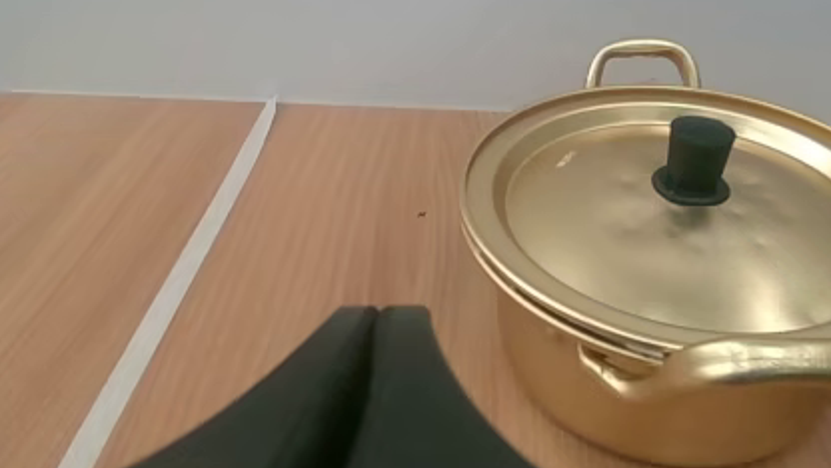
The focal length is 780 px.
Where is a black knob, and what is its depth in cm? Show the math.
Position in the image: (694, 161)
Opposite edges: (687, 204), (699, 117)
Span in the image = √((699 − 687)² + (204 − 117)²) = 88 px
Real span ≈ 3.1 cm
Distance from the camera = focal length × real span ÷ span in the image = 780 × 3.1 ÷ 88 = 27.5 cm
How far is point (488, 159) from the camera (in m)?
0.304
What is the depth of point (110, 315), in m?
0.332
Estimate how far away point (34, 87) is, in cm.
51.3
